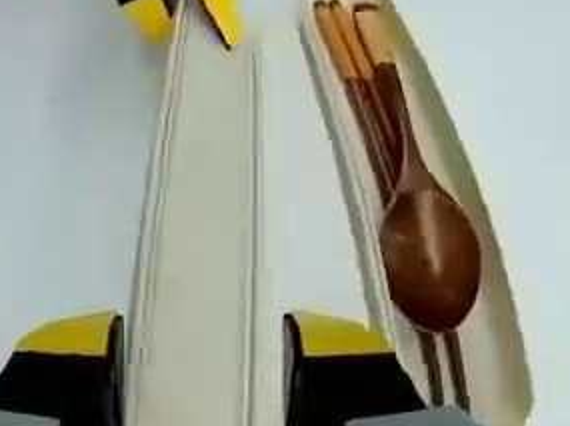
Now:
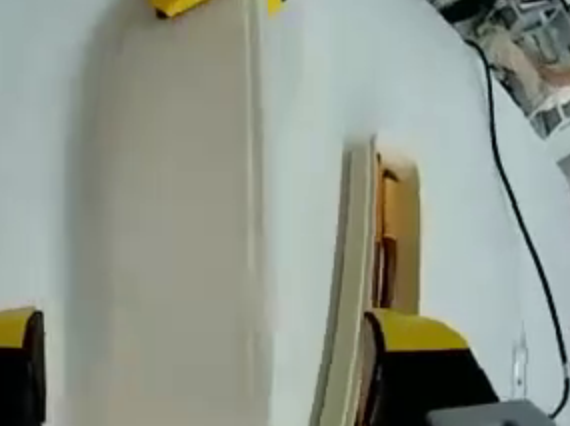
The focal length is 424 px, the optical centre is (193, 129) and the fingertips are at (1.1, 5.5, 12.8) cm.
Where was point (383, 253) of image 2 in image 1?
[375, 88]
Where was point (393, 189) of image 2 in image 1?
[370, 19]
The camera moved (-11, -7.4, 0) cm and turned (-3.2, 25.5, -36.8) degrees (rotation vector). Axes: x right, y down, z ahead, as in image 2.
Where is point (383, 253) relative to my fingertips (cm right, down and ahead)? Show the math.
In image 1: (375, 88)
Lens distortion: noticeable, but triangulation still works here
With the camera's turn undone = (375, 88) rotated by (3.2, -25.5, 36.8) degrees = (184, 121)
Disparity in x = 184 - 383 = -199 px
Pixels from centre = 184 - 193 = -9 px
Depth = (focal length * move right - pixels from centre * move ahead) / disparity = (424 * (-11) - (-9) * 0) / (-199) = (-4664 - 0) / (-199) = -4664 / (-199) = 23.4 cm
Right of the camera ≈ 11.6 cm
Down from the camera ≈ 7.6 cm
Offset = (right, down, depth) - fingertips = (11.6, 7.6, 23.4) - (1.1, 5.5, 12.8) = (10.5, 2.1, 10.6) cm
Would closing now pinch that exact spot? no
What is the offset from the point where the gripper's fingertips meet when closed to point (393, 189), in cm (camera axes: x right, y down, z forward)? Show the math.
In image 1: (370, 19)
Lens distortion: noticeable, but triangulation still works here
With the camera's turn undone = (370, 19) rotated by (3.2, -25.5, 36.8) degrees = (218, 68)
Disparity in x = 218 - 393 = -175 px
Pixels from centre = 218 - 193 = 25 px
Depth = (focal length * move right - pixels from centre * move ahead) / disparity = (424 * (-11) - 25 * 0) / (-175) = (-4664 - 0) / (-175) = -4664 / (-175) = 26.7 cm
Right of the camera ≈ 13.8 cm
Down from the camera ≈ 4.1 cm
Offset = (right, down, depth) - fingertips = (13.8, 4.1, 26.7) - (1.1, 5.5, 12.8) = (12.7, -1.4, 13.9) cm
Would closing now pinch that exact spot? no
